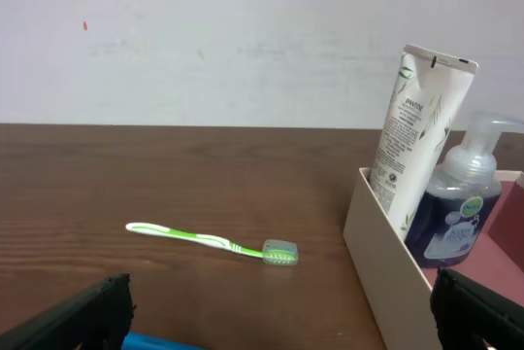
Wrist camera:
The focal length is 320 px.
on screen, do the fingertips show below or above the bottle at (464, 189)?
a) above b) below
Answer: b) below
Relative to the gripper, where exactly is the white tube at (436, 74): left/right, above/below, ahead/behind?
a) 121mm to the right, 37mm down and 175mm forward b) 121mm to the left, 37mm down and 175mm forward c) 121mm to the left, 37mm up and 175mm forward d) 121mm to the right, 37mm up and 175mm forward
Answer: d) 121mm to the right, 37mm up and 175mm forward
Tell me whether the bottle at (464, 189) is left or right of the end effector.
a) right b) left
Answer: a) right
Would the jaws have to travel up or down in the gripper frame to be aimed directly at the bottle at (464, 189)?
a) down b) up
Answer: a) down
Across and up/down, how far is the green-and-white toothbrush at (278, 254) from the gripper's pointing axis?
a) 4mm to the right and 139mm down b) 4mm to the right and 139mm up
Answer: a) 4mm to the right and 139mm down
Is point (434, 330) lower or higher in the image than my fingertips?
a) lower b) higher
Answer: a) lower
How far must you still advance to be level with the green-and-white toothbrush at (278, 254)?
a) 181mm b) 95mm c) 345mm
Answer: a) 181mm
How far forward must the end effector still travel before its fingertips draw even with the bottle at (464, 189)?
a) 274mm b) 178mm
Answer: b) 178mm
